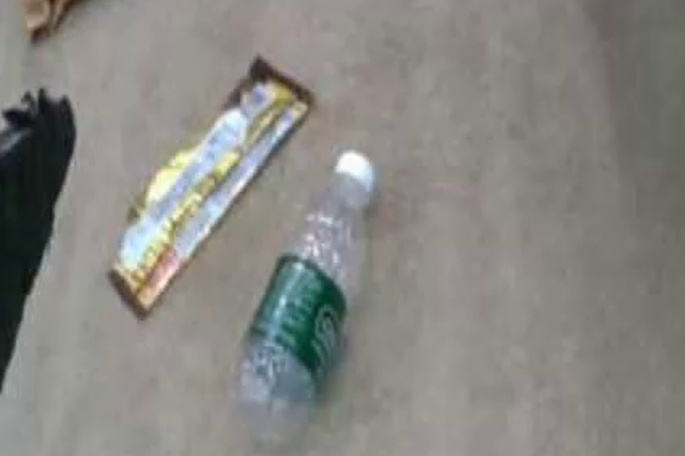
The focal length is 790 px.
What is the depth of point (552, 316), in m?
0.567
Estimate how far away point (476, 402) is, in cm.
54.8
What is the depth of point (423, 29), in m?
0.732
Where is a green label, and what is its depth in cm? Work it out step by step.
Position in the image: (300, 315)
Endpoints: (261, 300), (341, 335)
Size in pixels = sqrt((341 - 261)^2 + (335 - 300)^2) = 87 px
True size: about 6.0 cm
Distance from the camera = focal length * true size / size in pixels = 790 * 6.0 / 87 = 54.5 cm
